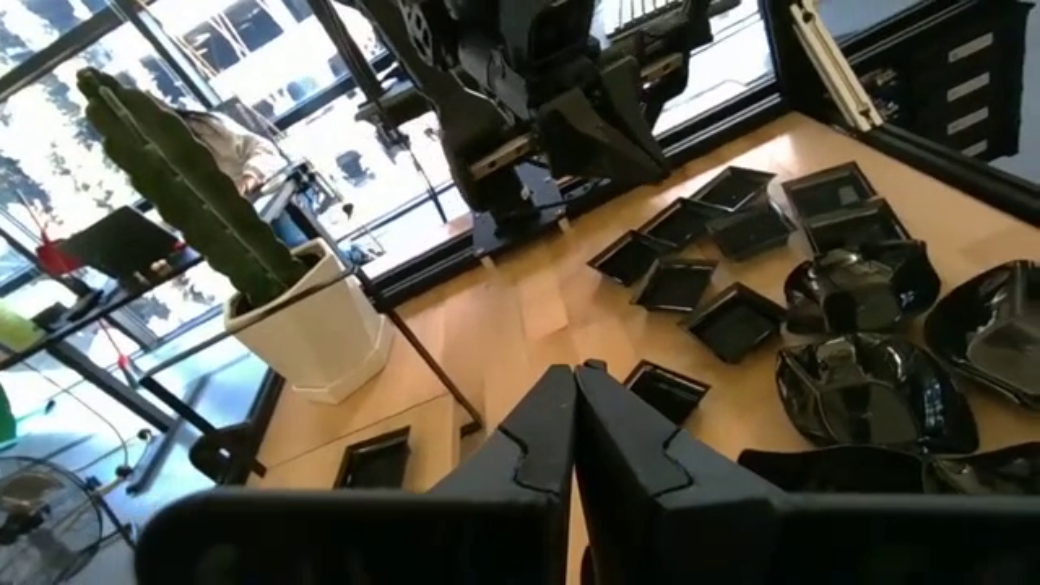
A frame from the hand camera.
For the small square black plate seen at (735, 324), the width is 5.5cm.
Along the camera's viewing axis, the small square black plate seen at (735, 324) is 39.8cm out.
